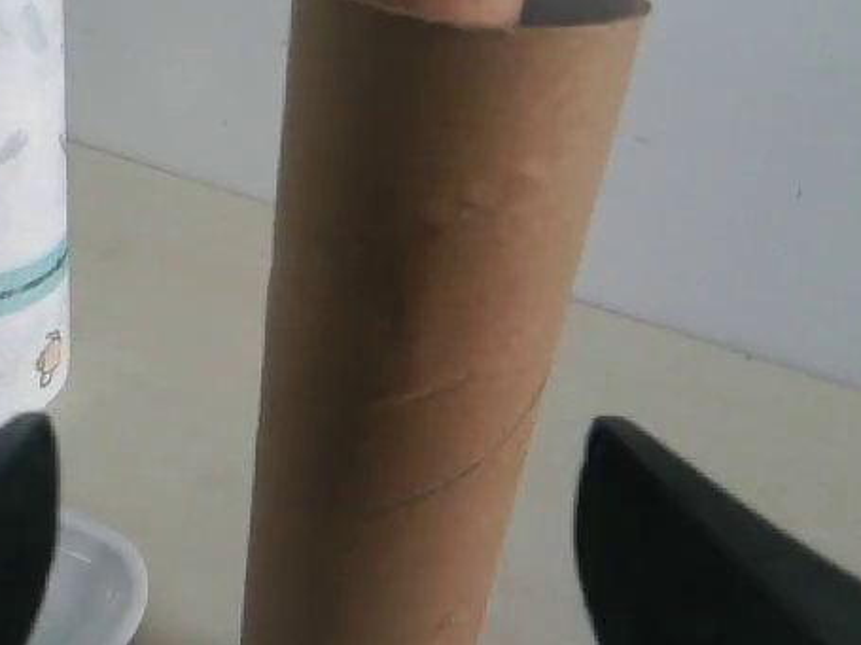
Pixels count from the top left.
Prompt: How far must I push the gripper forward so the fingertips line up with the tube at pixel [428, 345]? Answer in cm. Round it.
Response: 2 centimetres in the pointing direction.

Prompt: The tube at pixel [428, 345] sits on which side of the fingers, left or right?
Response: Easy: right.

